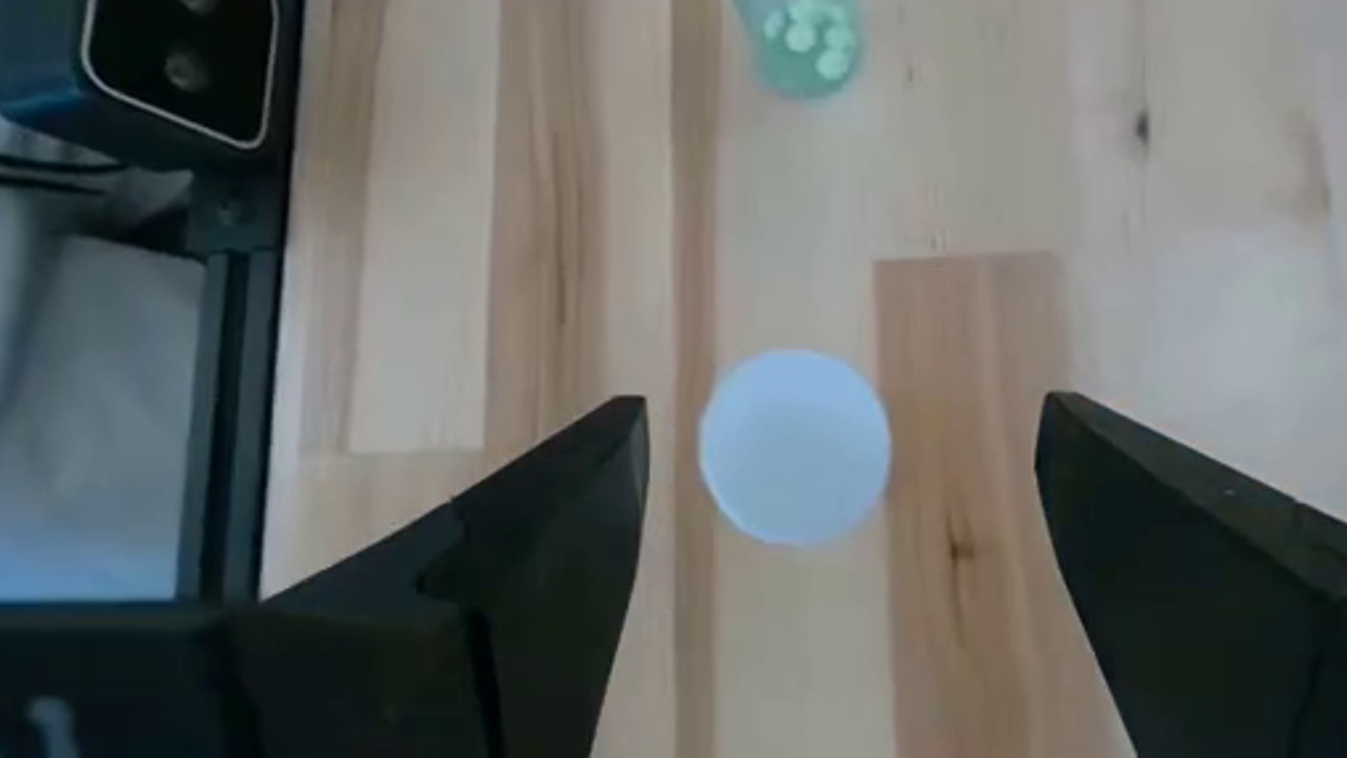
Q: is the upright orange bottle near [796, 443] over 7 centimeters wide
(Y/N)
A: N
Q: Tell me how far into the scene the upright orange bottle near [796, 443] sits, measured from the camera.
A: 11.6 centimeters.
